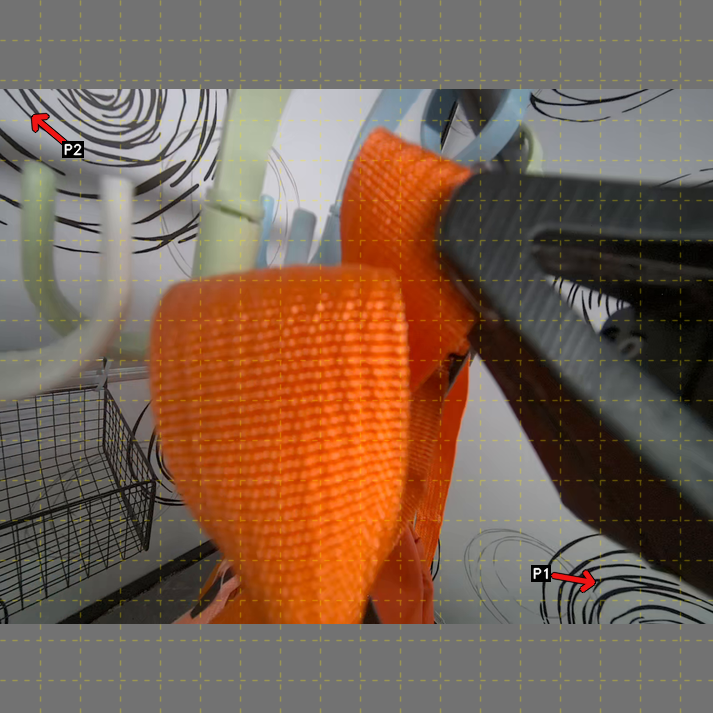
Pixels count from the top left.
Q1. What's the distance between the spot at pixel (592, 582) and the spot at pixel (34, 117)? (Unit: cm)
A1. approx 88.9 centimetres

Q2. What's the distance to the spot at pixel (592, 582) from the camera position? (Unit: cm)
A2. 51.9 centimetres or so.

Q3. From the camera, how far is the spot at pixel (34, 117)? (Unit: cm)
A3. Around 22.6 centimetres.

